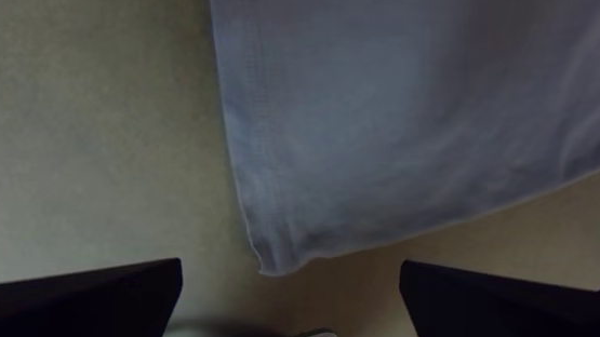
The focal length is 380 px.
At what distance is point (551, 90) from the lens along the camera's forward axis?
0.577ft

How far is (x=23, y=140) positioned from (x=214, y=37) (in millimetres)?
102

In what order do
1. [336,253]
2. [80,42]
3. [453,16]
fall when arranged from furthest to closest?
[336,253], [453,16], [80,42]

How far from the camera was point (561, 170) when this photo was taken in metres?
0.194

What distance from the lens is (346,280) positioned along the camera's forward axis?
19.1cm

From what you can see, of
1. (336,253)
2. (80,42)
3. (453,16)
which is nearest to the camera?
(80,42)

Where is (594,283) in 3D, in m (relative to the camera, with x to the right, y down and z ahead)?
(0.263, 0.101, 0.245)

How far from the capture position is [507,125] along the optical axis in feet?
0.583

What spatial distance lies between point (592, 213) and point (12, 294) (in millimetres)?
317

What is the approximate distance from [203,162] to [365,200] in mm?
77

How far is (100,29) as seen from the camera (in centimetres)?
13.2

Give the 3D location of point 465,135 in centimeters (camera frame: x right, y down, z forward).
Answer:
(8.3, -1.7, 17.5)

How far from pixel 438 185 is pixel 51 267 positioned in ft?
0.674

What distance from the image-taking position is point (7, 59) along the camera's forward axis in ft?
0.412

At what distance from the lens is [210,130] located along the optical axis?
0.154 meters

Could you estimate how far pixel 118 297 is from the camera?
0.228 feet

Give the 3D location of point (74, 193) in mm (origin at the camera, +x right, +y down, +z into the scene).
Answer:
(-105, 12, 151)

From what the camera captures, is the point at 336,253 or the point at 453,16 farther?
the point at 336,253

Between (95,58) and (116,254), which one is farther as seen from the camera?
(116,254)

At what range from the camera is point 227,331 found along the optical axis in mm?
189

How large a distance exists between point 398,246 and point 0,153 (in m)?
0.208

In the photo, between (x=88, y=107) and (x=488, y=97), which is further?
(x=488, y=97)

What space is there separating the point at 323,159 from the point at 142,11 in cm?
10.1
